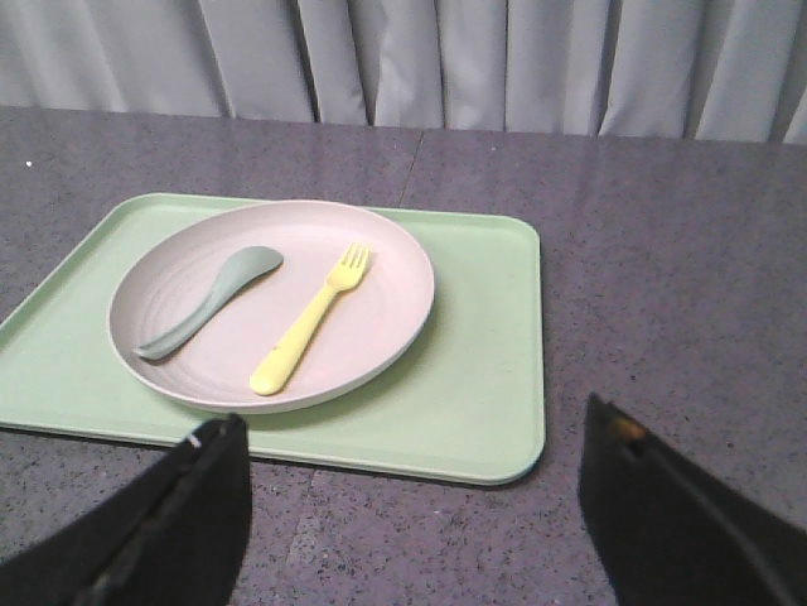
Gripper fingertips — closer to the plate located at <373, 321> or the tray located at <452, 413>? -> The tray is the closer one.
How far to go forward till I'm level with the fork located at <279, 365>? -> I'd say 10.4 in.
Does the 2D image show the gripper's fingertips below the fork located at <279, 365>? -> Yes.
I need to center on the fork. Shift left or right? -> Left, judging by the image.
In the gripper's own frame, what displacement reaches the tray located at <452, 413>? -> It's 1.1 in right, 5.3 in down and 9.2 in forward in the gripper's frame.
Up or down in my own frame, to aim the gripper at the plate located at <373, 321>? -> Move the gripper down.
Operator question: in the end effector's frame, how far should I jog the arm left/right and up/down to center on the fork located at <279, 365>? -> Move 3.3 in left and 4.7 in down.
